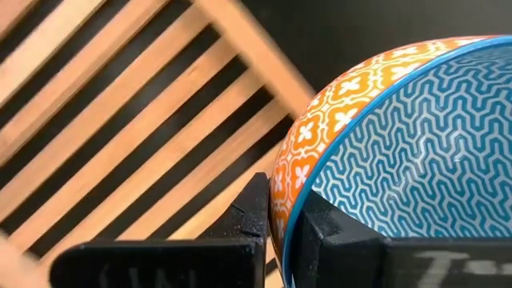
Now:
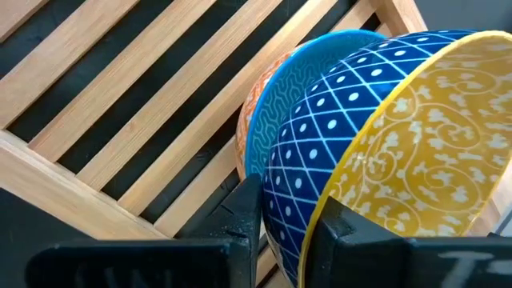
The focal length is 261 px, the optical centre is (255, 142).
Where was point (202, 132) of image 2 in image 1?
hidden
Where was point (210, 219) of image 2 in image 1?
on the gripper
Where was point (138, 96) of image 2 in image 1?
[109, 234]
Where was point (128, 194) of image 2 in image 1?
out of view
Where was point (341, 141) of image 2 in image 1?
moved
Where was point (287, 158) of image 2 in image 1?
moved
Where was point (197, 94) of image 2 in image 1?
[154, 235]
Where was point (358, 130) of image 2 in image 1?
moved
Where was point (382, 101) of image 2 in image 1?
moved
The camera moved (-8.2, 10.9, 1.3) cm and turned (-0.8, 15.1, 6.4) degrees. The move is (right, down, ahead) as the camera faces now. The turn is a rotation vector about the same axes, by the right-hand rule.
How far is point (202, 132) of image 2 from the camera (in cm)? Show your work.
Same point in image 1: hidden, so can't triangulate
Estimated depth ≈ 16.2 cm
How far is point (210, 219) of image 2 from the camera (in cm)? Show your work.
Same point in image 1: it moves with the camera, so can't triangulate
Estimated depth ≈ 6.7 cm
